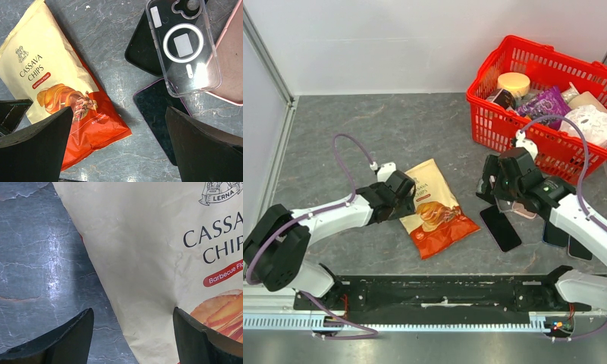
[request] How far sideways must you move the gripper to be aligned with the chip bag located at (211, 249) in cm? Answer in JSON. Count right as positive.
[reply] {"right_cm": 5.5}
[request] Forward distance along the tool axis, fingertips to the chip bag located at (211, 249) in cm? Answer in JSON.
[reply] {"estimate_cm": 2.7}
